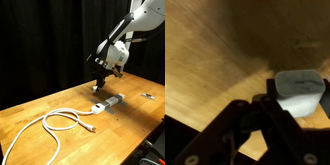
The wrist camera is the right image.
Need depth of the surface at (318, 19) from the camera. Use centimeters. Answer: 14.9 centimeters
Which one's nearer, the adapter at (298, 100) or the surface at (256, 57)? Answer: The adapter at (298, 100)
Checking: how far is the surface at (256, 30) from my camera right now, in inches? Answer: 6.3 inches
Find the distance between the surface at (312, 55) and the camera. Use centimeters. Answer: 17.4 centimeters
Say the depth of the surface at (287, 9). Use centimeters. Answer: 14.6 centimeters
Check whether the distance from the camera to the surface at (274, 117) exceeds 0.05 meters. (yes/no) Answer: Yes
